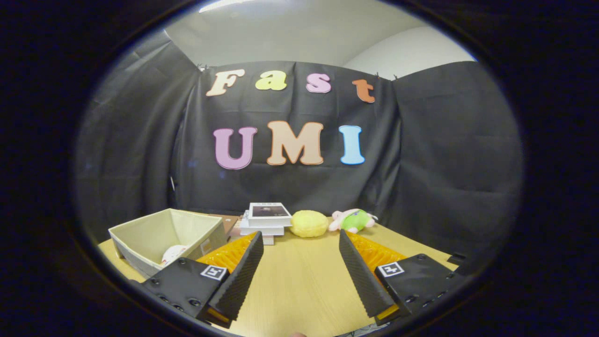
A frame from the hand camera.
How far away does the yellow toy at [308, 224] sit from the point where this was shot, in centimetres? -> The camera is 56.6 cm from the yellow toy at [308, 224].
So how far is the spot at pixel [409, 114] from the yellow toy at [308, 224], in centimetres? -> It's about 106.6 cm.
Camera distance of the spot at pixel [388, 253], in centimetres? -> Around 8.6 cm.
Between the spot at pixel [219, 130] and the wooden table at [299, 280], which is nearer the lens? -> The wooden table at [299, 280] is closer to the camera.
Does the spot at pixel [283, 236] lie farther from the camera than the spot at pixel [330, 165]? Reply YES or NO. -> NO.
